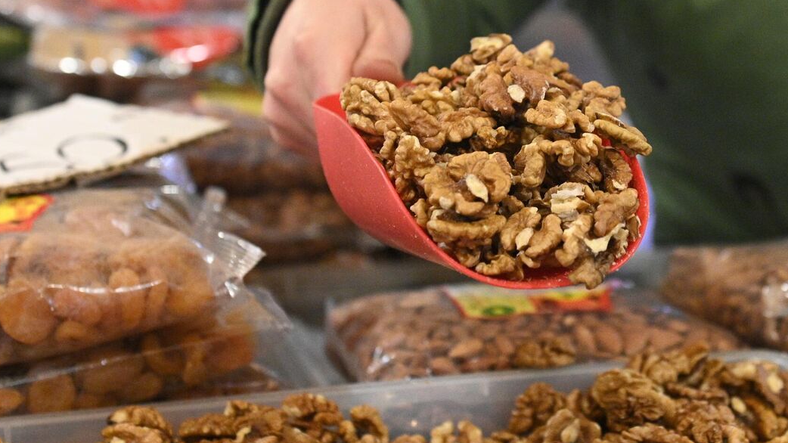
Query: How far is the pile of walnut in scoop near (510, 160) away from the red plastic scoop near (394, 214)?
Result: about 5.8cm
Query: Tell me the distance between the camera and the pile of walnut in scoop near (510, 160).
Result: about 64.3cm
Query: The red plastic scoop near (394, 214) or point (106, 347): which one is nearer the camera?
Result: the red plastic scoop near (394, 214)
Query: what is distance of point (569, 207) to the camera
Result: about 61.2cm
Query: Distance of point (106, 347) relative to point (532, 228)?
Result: about 25.0cm
